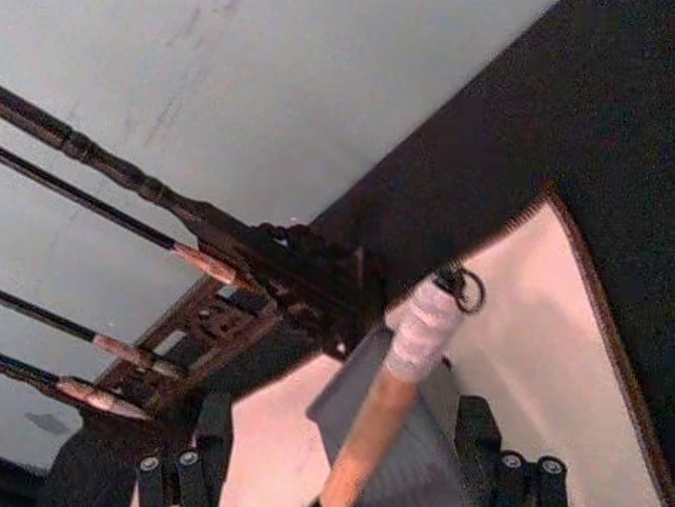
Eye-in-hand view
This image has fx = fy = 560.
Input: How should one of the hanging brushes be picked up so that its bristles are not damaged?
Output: Grip it gently by its handle.
Input: how far away is the spot at <216, 170> from the camera in this shot
Give it in cm. Round it. Spell it out.
Output: Forty-nine centimetres
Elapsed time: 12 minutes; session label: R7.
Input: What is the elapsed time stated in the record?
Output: The stated elapsed time is 12 minutes.
Input: How far is the spot at <233, 166> from me, looking through this camera in cm? Round it. Spell it out.
Output: Forty-nine centimetres
Input: Is the distance from the camera to the spot at <259, 272> smaller than the distance from the camera to the handle near <386, 412>?
Output: No
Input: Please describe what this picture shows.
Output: The picture shows several brushes hanging from a dark carved wooden rack, beside a pale mat with a dark border and an orange and white stick-like object with a loop at its end.
